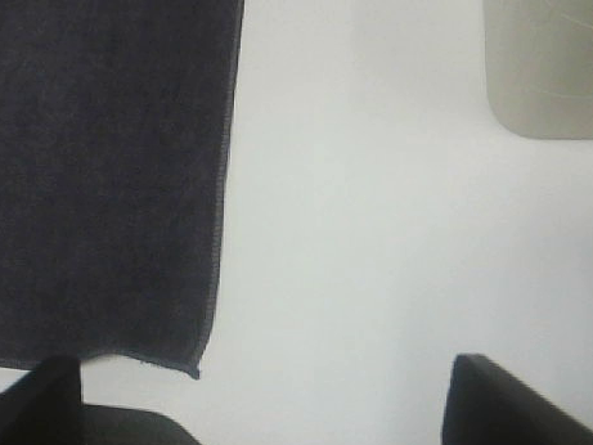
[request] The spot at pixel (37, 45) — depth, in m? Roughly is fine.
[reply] around 0.47 meters
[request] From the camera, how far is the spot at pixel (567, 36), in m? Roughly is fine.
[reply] around 0.32 meters
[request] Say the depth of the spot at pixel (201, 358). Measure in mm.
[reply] around 406 millimeters
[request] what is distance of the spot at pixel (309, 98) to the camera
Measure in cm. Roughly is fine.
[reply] around 45 centimeters
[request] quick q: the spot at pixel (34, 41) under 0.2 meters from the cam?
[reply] no
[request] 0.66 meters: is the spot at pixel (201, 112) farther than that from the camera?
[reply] no
